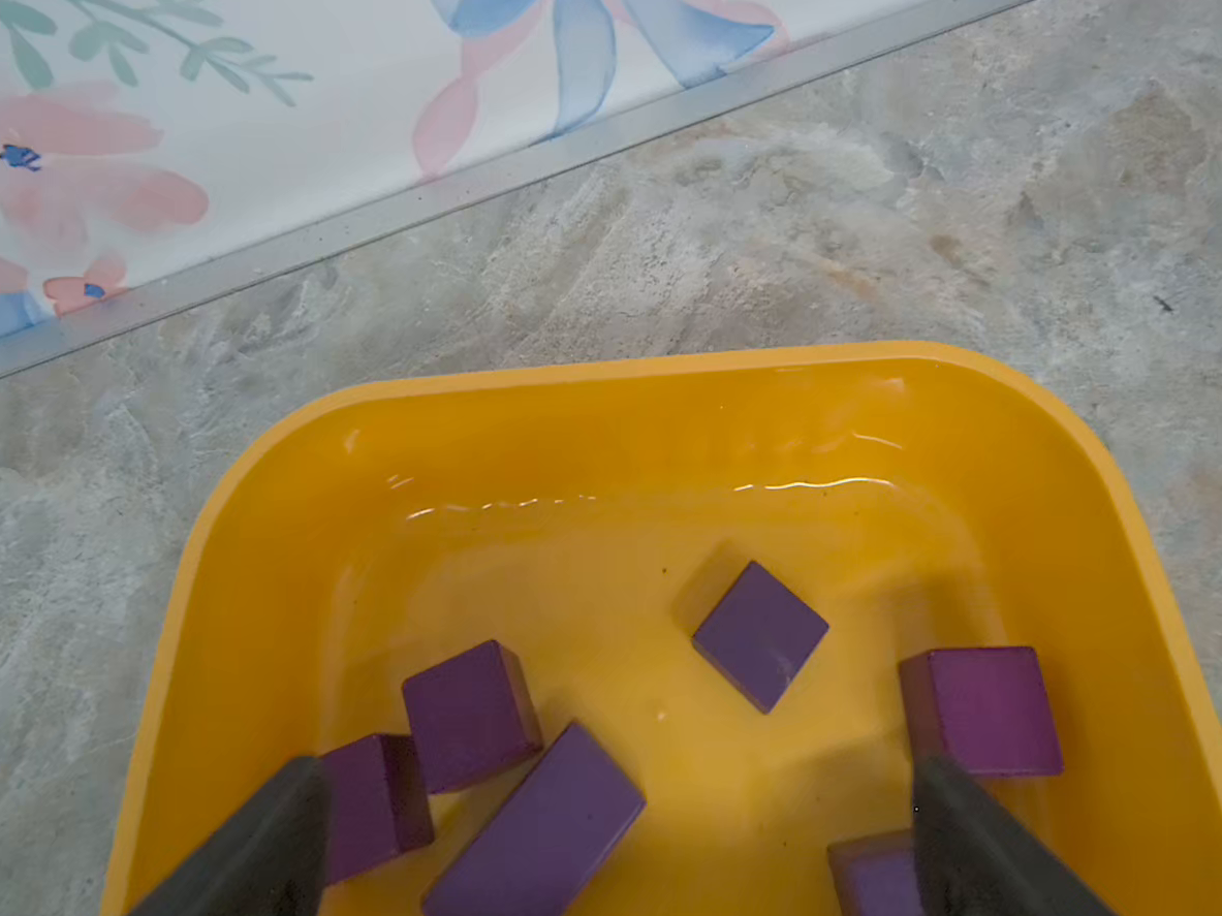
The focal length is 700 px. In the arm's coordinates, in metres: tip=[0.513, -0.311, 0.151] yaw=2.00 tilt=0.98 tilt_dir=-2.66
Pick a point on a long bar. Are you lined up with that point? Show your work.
Long bar: pixel (532, 851)
Going straight down, the gripper lands at: (661, 790)
Error right in the picture: about -0.034 m
Error up in the picture: about -0.014 m
Picture right, in the arm's axes = (cos(yaw), sin(yaw)) = (cos(2.00), sin(2.00)) = (-0.416, 0.909)
Picture up, in the arm's axes = (-sin(yaw), cos(yaw)) = (-0.909, -0.416)
Move = error right * picture right + error up * picture up = -0.034 * (-0.416, 0.909) + (-0.014) * (-0.909, -0.416) = (0.027, -0.025) m
Target = tip + move = (0.513, -0.311) + (0.027, -0.025) = (0.540, -0.336) m
Distance to move = sqrt(0.027^2 + (-0.025)^2) = 0.037 m
Lined up (within 0.02 m)? 0.037 >= 0.02, so no
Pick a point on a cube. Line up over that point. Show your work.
Cube: pixel (761, 635)
Going straight down, the gripper lands at: (661, 790)
Error right in the picture: about 0.031 m
Error up in the picture: about 0.037 m
Picture right, in the arm's axes = (cos(yaw), sin(yaw)) = (cos(2.00), sin(2.00)) = (-0.416, 0.909)
Picture up, in the arm's axes = (-sin(yaw), cos(yaw)) = (-0.909, -0.416)
Move = error right * picture right + error up * picture up = 0.031 * (-0.416, 0.909) + 0.037 * (-0.909, -0.416) = (-0.047, 0.013) m
Target = tip + move = (0.513, -0.311) + (-0.047, 0.013) = (0.466, -0.298) m
Distance to move = sqrt((-0.047)^2 + 0.013^2) = 0.049 m
Lined up before the move (within 0.02 m)? 0.049 >= 0.02, so no
